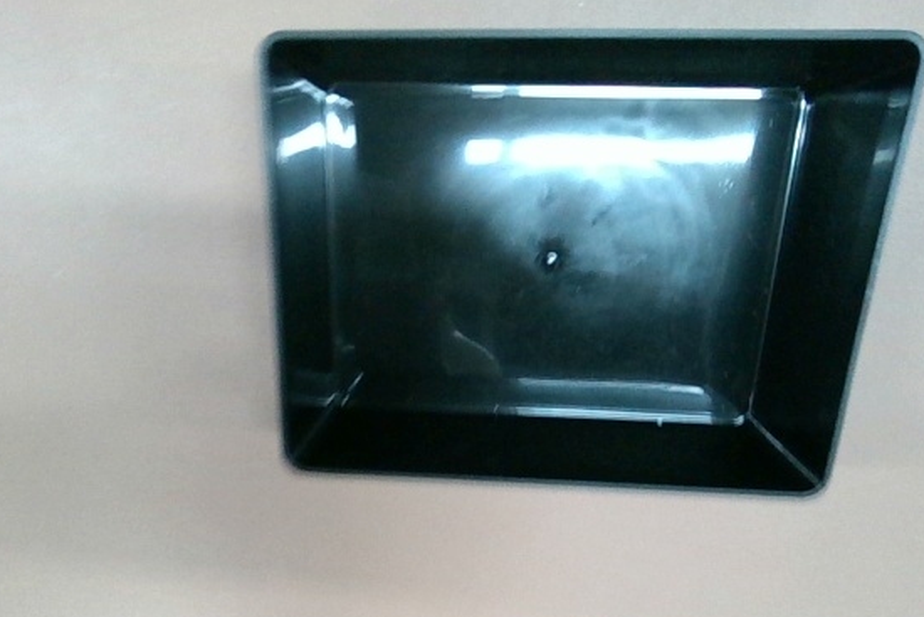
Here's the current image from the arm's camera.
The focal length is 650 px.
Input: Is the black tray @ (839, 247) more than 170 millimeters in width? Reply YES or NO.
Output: YES
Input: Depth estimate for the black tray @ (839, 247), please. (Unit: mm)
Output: 368 millimeters
